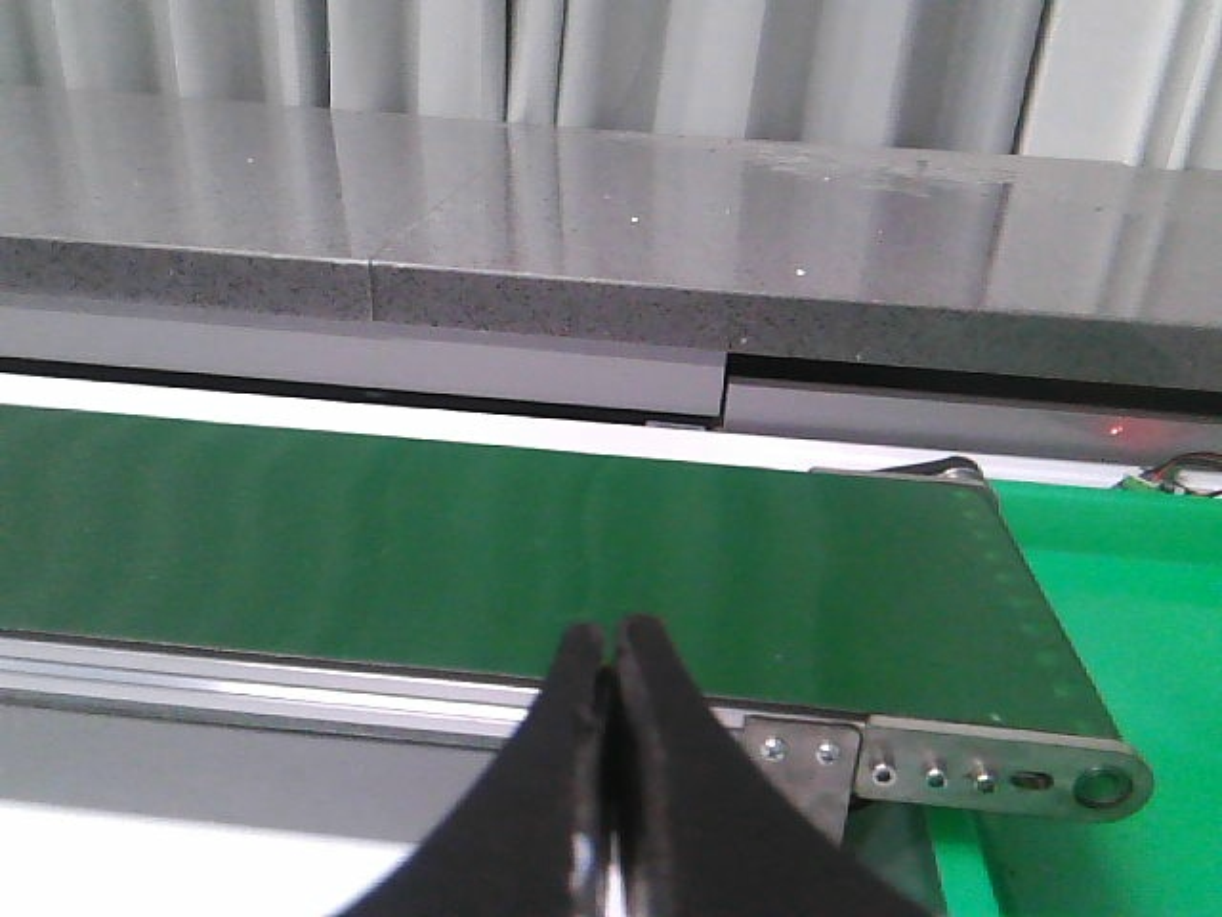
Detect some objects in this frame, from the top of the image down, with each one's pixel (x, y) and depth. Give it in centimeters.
black cable: [1167, 476], 55.5 cm
dark green metal plate: [898, 597], 32.8 cm

